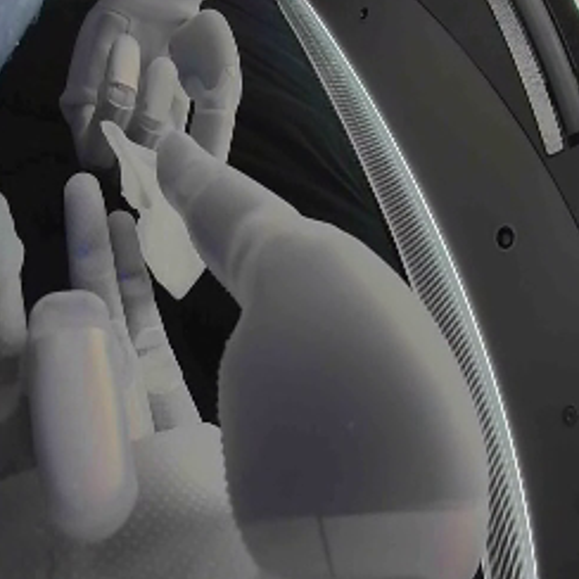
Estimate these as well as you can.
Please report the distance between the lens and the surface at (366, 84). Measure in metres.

1.776 metres

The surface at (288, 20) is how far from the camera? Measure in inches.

89.0 inches

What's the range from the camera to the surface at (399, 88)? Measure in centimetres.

160.8 centimetres

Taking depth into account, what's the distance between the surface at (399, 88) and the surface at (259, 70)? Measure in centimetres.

77.0 centimetres

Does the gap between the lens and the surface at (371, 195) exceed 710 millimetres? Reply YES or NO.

YES

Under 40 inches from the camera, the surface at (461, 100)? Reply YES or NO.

NO

